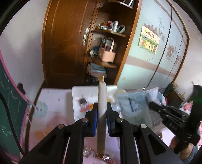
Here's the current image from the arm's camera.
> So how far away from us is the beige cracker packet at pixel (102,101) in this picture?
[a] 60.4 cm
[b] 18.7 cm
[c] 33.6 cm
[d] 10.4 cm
d
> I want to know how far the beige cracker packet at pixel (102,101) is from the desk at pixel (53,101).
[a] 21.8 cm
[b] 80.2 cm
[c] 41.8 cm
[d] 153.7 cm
c
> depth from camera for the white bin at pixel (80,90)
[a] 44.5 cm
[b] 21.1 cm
a
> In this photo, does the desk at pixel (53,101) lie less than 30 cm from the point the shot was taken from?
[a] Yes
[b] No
b
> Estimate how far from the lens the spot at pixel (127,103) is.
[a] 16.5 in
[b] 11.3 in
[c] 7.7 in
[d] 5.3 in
c
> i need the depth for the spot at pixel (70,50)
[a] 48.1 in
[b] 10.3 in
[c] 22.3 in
a
